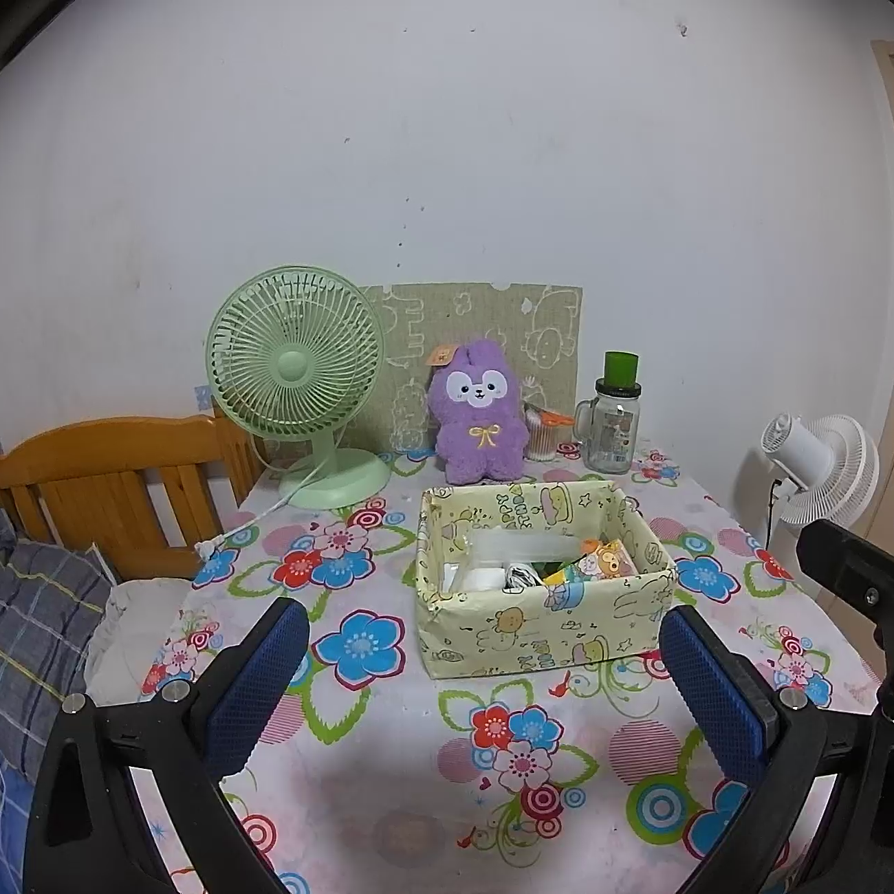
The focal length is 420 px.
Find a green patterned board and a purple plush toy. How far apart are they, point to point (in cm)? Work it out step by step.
Green patterned board: at (477, 324), depth ≈ 64.8 cm
Purple plush toy: at (477, 420), depth ≈ 59.4 cm
Difference across the image ≈ 16.7 cm
Depth difference = 64.8 - 59.4 = 5.4 cm
Distance = sqrt(difference across the image^2 + depth difference^2) = sqrt(16.7^2 + 5.4^2) = 17.6 cm
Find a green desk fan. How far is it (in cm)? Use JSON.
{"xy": [298, 379], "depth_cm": 42.8}
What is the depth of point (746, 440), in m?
0.821
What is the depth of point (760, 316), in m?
0.693
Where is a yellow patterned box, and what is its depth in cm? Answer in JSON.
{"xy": [546, 606], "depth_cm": 27.7}
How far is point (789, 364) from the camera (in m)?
0.752
